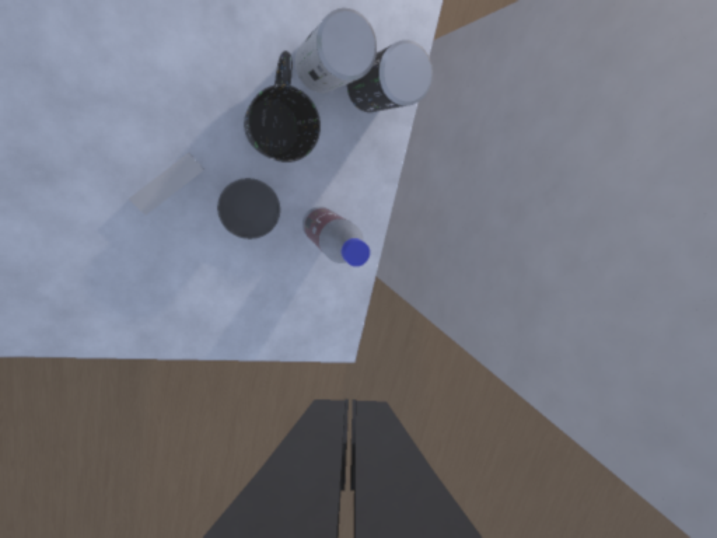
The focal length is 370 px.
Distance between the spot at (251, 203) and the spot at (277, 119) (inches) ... 5
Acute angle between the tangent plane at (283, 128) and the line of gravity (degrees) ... 90
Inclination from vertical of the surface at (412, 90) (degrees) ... 89
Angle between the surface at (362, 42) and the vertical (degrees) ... 90
